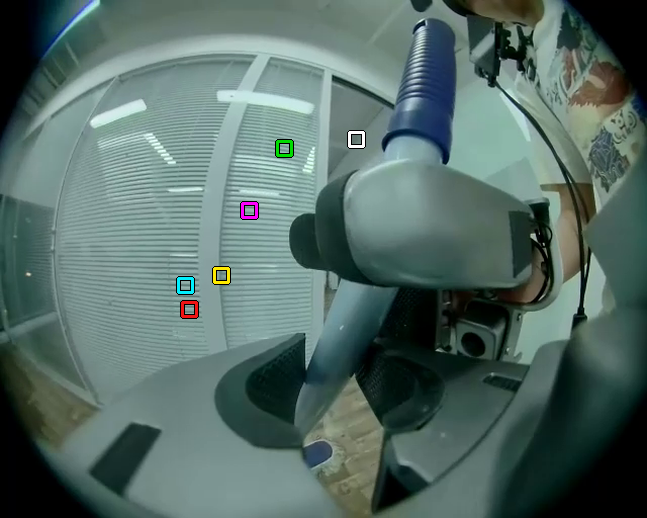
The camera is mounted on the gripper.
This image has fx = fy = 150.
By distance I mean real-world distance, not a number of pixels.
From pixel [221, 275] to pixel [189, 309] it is 21 centimeters.
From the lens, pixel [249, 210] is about 59 centimeters away.
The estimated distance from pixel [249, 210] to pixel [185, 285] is 41 centimeters.
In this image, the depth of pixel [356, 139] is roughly 273 centimeters.
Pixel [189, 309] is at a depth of 49 centimeters.
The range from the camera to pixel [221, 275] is 55 centimeters.
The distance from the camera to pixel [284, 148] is 62 centimeters.
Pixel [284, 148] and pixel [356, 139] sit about 303 centimeters from each other.
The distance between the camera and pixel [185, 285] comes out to 49 centimeters.
